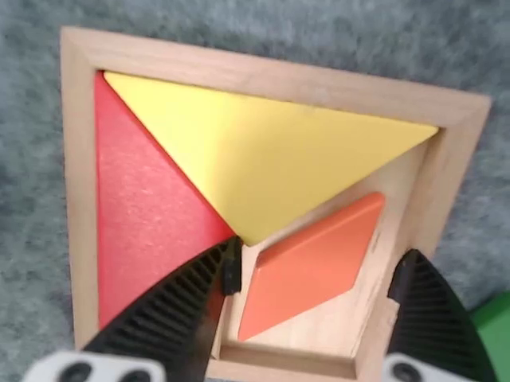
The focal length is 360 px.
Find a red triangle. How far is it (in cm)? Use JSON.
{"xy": [143, 224], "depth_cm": 11.9}
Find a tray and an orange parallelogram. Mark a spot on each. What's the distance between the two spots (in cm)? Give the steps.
Tray: at (76, 159), depth ≈ 11.2 cm
Orange parallelogram: at (310, 263), depth ≈ 12.3 cm
Difference in the image plane ≈ 8.2 cm
Depth difference = 12.3 - 11.2 = 1.1 cm
Total distance = sqrt(difference in the image plane^2 + depth difference^2) = sqrt(8.2^2 + 1.1^2) = 8.3 cm
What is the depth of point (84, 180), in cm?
11.4
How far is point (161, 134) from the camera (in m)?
0.107
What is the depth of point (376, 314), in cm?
13.7
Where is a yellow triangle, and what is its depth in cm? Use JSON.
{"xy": [263, 168], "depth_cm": 11.0}
